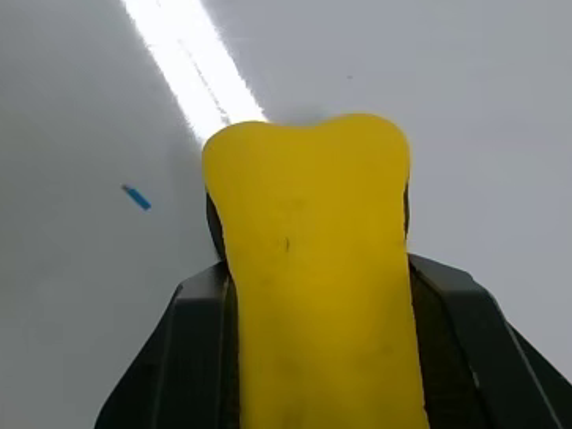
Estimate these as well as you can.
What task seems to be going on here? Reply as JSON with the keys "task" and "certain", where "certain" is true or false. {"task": "possibly picking up or holding a yellow object with a gripper above a pale surface", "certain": false}
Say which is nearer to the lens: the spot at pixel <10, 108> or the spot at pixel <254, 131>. The spot at pixel <254, 131>.
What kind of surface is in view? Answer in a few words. A smooth, pale grey surface
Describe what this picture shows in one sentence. A large yellow object with a wavy end sits between dark gripper parts, above a shiny pale grey surface with a small blue piece lying on it and a bright streak of reflected light.
